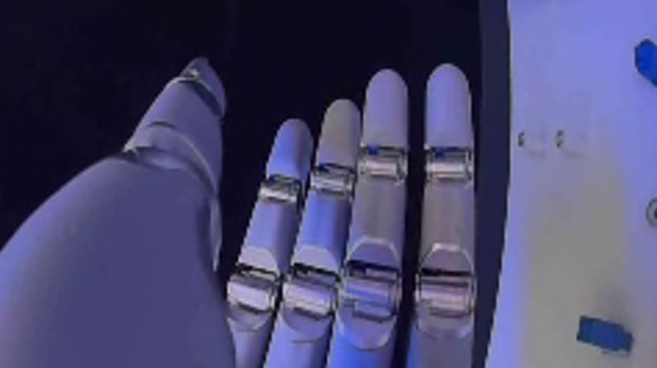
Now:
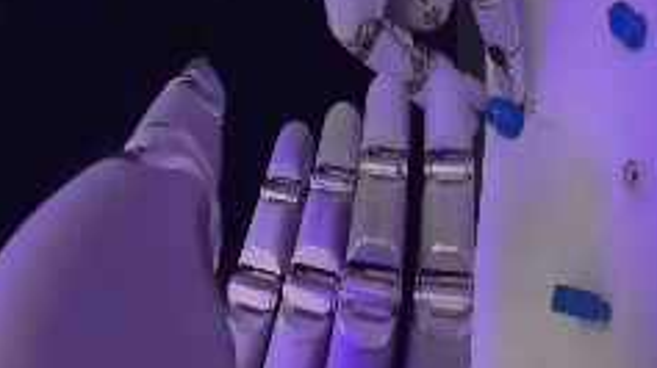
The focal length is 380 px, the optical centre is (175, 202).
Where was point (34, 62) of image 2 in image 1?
[54, 77]
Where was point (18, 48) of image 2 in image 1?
[37, 63]
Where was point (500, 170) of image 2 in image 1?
[524, 196]
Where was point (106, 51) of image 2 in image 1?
[126, 67]
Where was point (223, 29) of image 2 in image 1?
[243, 46]
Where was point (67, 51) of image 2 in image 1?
[87, 67]
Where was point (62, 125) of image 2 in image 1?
[82, 142]
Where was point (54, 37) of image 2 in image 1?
[73, 53]
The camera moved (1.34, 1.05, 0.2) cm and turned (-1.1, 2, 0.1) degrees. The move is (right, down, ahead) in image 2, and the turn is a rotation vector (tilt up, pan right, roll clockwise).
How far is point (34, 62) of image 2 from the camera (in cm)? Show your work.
In image 1: (54, 77)
Lens distortion: too large to triangulate
Depth ≈ 71.0 cm
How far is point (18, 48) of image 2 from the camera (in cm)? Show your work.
In image 1: (37, 63)
Lens distortion: too large to triangulate
Depth ≈ 72.3 cm
